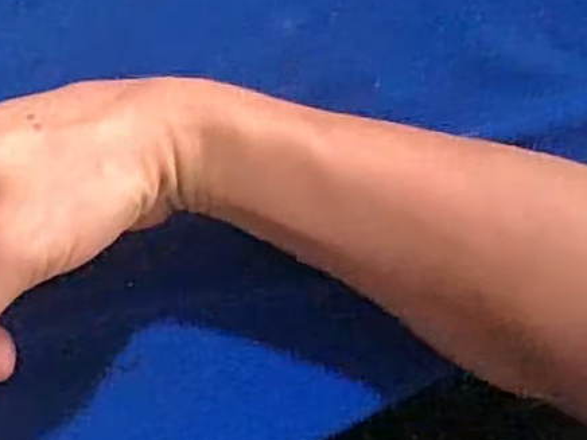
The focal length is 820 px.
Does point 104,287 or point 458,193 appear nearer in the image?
point 458,193

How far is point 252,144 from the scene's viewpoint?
0.276 m

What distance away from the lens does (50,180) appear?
25.2 cm

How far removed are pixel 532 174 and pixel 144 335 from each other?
17.6 centimetres

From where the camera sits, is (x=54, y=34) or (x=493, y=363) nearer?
(x=493, y=363)

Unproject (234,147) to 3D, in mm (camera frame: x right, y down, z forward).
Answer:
(-20, -25, 276)

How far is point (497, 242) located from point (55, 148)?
145mm

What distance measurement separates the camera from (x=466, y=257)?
27.7 centimetres

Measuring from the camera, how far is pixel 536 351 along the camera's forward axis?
288mm

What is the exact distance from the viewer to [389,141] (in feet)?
0.920

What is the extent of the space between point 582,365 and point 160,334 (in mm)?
169

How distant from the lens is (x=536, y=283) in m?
0.272

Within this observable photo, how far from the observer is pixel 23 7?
0.354 meters

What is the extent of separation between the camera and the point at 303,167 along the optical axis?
11.06 inches

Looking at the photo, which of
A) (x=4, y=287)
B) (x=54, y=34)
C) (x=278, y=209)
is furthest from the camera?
(x=54, y=34)

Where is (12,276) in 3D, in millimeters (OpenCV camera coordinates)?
(-87, 17, 253)

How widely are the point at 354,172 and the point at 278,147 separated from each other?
2.8cm

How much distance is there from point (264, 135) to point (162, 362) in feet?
0.419

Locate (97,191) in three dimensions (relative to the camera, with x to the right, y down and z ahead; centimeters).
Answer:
(-6.2, -0.9, 25.7)

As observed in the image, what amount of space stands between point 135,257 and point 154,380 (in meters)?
0.053

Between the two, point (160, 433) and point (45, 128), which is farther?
point (160, 433)

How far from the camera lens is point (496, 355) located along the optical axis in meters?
0.299

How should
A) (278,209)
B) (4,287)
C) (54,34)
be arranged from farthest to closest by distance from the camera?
1. (54,34)
2. (278,209)
3. (4,287)
